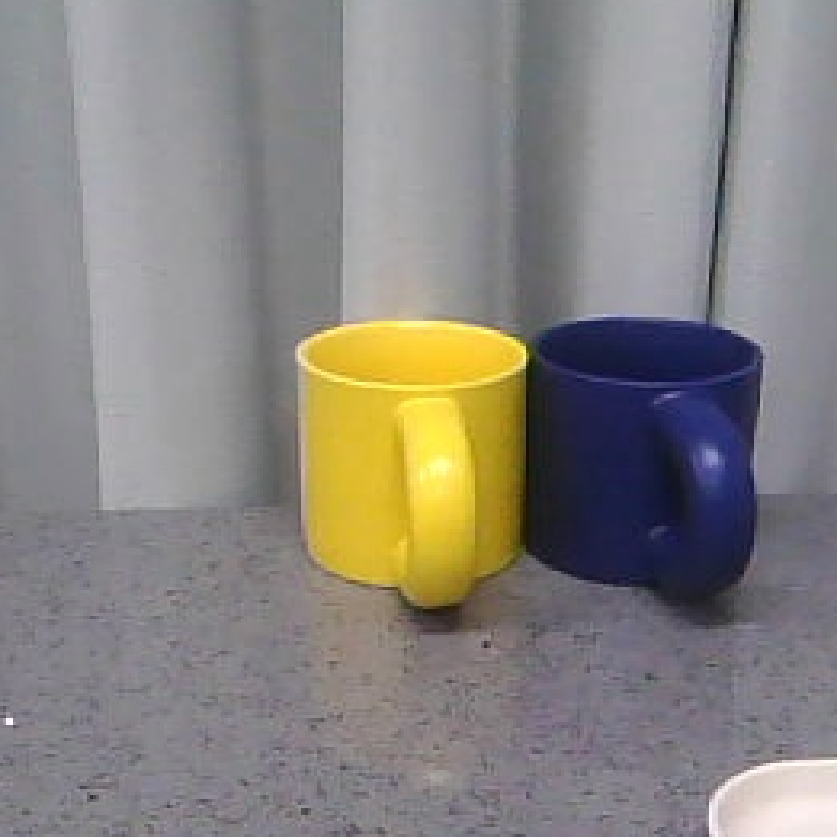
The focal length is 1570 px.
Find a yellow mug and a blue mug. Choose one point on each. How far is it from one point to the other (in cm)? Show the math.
Yellow mug: at (408, 402), depth: about 56.4 cm
Blue mug: at (646, 408), depth: about 56.7 cm
Offset across the image: about 8.6 cm
Depth offset = 56.7 - 56.4 = 0.3 cm
Straight-line distance = sqrt(offset across the image^2 + depth offset^2) = sqrt(8.6^2 + 0.3^2) = 8.6 cm
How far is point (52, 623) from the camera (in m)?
0.575
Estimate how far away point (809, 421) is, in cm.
68.4
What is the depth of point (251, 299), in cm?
65.7
